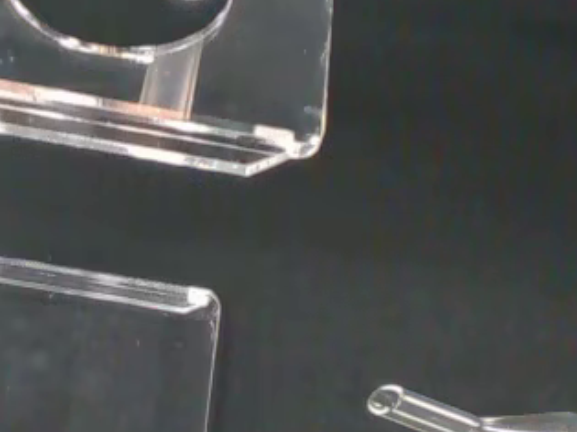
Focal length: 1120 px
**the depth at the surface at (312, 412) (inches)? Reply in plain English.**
The surface at (312, 412) lies at roughly 14.9in from the camera.

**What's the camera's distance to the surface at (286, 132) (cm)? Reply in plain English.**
Along the camera's viewing axis, the surface at (286, 132) is 20.3cm out.

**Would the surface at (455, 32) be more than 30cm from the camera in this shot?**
Yes

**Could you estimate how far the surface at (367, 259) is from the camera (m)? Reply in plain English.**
The z-distance from the camera to the surface at (367, 259) is 0.421m.

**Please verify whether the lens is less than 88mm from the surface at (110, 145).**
No

